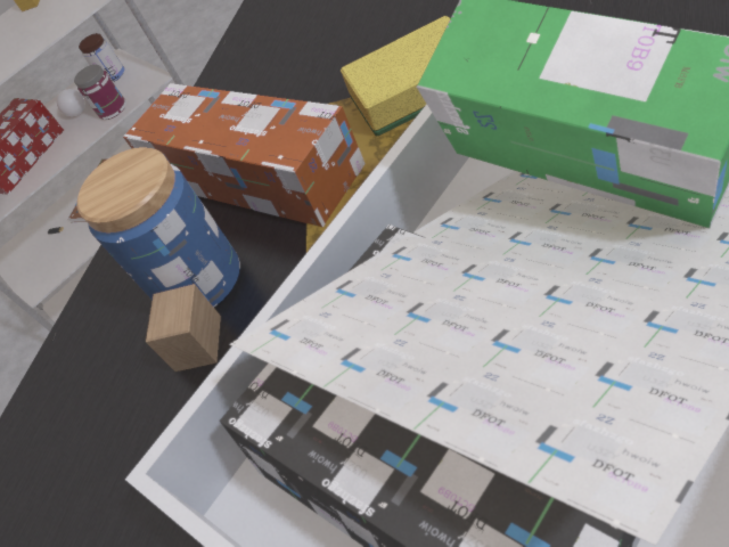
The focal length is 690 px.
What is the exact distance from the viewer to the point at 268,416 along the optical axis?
0.37 m

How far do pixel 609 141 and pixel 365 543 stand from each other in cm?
24.6

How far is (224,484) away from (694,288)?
0.30 metres

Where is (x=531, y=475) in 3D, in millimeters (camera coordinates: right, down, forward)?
(59, 72, 246)

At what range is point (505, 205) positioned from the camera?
0.47 meters

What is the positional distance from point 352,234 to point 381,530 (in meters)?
0.21

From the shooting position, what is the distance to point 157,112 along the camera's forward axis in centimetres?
61.6

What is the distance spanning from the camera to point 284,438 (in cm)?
36.1

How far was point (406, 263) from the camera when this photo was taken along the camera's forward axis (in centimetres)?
40.5

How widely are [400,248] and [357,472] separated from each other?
0.471ft

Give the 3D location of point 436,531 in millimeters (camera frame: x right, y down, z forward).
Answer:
(32, 116, 311)

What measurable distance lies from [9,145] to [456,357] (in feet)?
5.10

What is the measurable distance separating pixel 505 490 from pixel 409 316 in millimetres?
94

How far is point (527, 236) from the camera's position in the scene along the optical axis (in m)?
0.42

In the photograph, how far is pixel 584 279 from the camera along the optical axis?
366 millimetres

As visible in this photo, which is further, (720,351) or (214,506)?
(214,506)

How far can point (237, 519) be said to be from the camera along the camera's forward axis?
426 mm

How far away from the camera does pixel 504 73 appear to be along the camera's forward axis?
38.0 cm

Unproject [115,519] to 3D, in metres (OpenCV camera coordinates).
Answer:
(-0.168, 0.166, 0.456)
